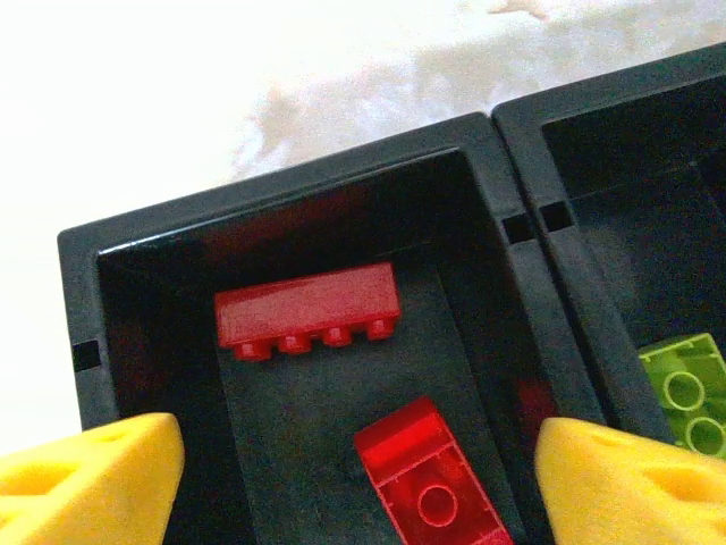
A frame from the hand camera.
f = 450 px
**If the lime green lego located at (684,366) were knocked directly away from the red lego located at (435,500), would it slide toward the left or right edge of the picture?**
right

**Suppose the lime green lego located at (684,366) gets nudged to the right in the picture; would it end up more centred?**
no

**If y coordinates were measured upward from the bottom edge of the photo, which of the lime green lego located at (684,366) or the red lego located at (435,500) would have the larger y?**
the lime green lego

